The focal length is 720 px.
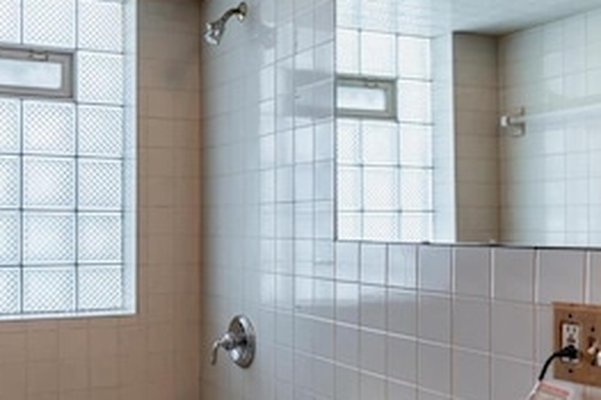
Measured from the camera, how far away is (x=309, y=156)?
85.7 inches

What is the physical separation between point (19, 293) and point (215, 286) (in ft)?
2.44

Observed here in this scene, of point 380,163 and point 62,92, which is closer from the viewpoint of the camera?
point 380,163

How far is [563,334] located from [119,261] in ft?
6.12

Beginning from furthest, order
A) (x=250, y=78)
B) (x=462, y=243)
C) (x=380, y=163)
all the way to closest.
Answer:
(x=250, y=78) > (x=380, y=163) > (x=462, y=243)

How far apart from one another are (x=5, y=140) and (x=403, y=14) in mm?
1564

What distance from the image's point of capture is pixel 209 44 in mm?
2786

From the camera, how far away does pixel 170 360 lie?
273 cm

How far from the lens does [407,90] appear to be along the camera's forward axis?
1869 mm

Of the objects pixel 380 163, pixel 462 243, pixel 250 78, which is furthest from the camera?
pixel 250 78

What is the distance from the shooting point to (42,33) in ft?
8.78

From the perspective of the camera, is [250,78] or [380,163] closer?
[380,163]

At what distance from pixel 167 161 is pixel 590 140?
1712 millimetres

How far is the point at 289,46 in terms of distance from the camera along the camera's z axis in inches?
89.9

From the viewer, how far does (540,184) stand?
4.88ft

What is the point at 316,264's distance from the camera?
83.2 inches

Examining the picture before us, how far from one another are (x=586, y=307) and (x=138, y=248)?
177 centimetres

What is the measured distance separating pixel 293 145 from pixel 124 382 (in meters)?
1.13

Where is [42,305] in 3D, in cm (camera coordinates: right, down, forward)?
(-99, 40, 265)

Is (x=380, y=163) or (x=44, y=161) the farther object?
(x=44, y=161)

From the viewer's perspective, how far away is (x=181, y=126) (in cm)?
280

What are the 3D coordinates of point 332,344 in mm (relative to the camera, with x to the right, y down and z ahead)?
(79, 399, 2024)

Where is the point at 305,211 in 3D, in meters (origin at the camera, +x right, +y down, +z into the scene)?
(0.00, 0.04, 2.18)
